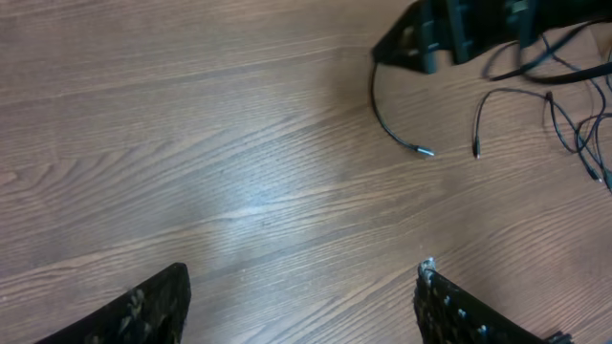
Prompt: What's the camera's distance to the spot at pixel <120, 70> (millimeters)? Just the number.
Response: 438

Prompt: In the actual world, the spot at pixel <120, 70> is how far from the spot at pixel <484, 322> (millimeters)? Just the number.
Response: 513

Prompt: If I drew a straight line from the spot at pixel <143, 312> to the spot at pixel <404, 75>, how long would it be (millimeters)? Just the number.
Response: 578

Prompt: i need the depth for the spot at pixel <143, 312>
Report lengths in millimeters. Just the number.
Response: 70

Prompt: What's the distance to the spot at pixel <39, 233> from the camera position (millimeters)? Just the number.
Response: 379

